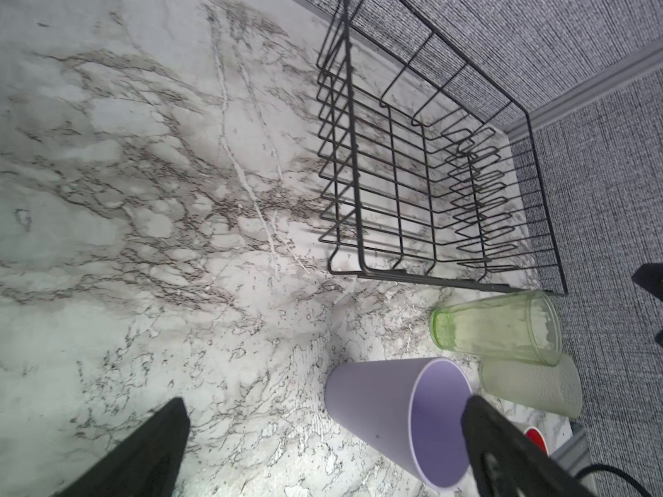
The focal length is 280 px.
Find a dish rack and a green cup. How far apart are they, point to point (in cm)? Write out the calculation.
Dish rack: pixel (437, 213), depth ≈ 49.0 cm
Green cup: pixel (506, 326), depth ≈ 32.6 cm
Offset across the image ≈ 14.8 cm
Depth offset = 49.0 - 32.6 = 16.4 cm
Straight-line distance = sqrt(offset across the image^2 + depth offset^2) = sqrt(14.8^2 + 16.4^2) = 22.1 cm
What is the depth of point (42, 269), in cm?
20.1
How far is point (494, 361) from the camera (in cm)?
46.0
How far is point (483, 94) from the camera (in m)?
0.674
